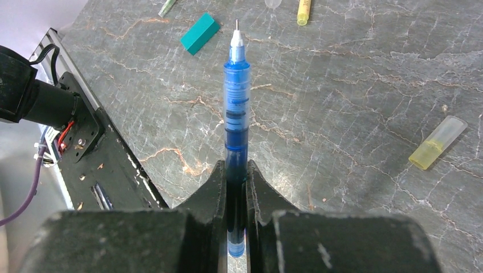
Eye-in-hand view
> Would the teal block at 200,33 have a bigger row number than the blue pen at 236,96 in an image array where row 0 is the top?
no
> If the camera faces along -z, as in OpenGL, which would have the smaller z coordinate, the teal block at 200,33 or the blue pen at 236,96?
the teal block
